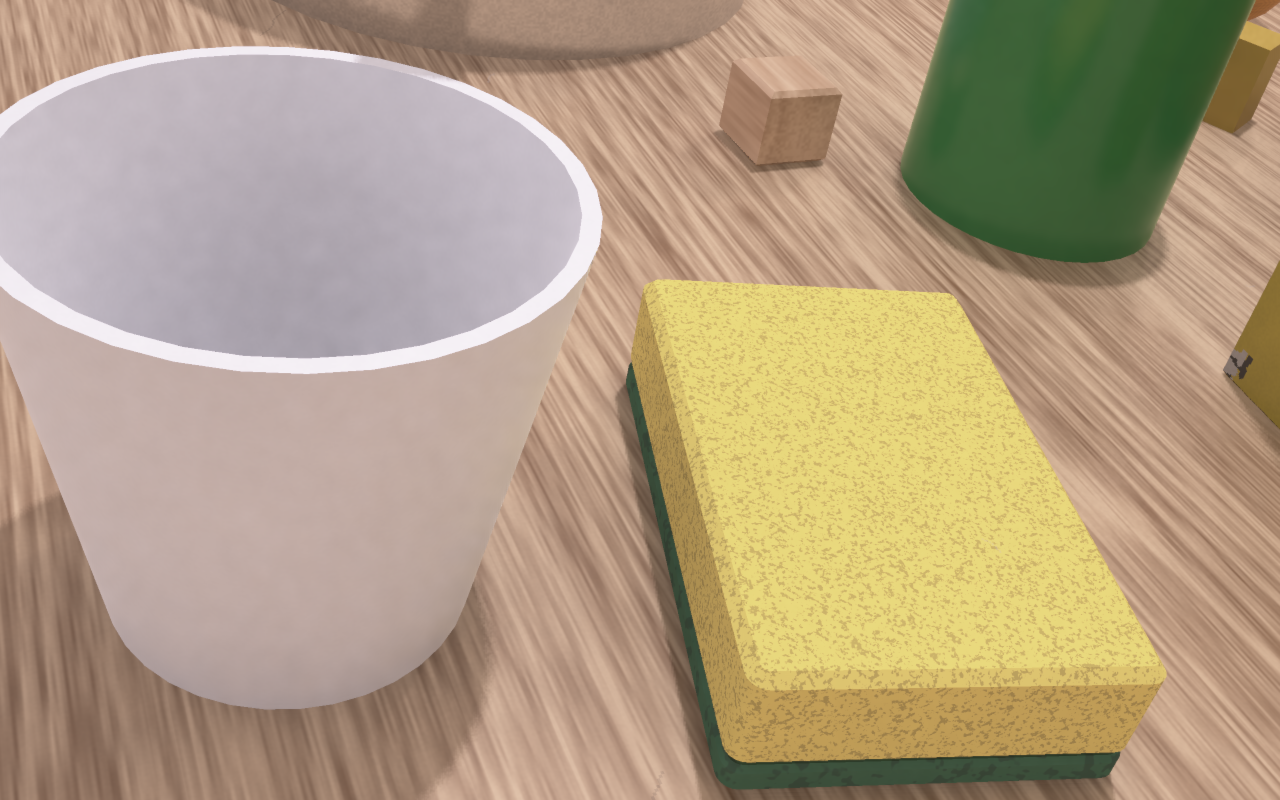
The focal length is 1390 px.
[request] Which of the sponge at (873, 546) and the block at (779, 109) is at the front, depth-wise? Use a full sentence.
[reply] Of the two, the sponge at (873, 546) and the block at (779, 109), the one nearest the camera is the sponge.
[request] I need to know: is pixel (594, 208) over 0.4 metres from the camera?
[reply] no
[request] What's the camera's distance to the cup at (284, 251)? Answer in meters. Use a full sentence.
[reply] In camera coordinates, the cup at (284, 251) has a depth of 0.245 metres.
